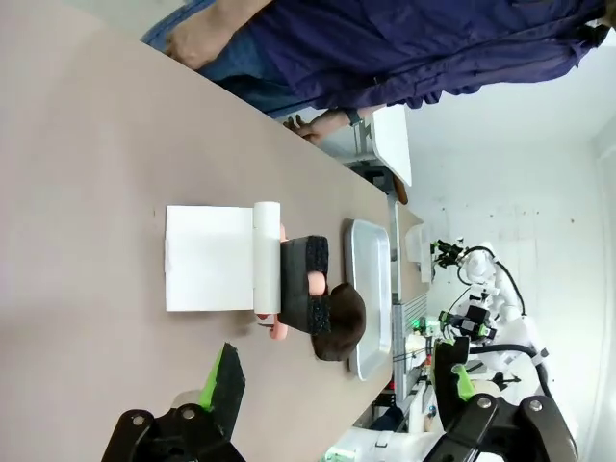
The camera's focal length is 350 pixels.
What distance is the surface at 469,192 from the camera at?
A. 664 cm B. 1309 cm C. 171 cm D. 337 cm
D
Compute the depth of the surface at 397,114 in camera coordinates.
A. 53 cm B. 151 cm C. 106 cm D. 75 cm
B
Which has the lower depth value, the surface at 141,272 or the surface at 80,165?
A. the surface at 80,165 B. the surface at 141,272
A
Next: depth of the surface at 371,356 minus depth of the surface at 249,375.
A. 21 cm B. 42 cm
B
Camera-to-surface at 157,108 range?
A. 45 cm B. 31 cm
B
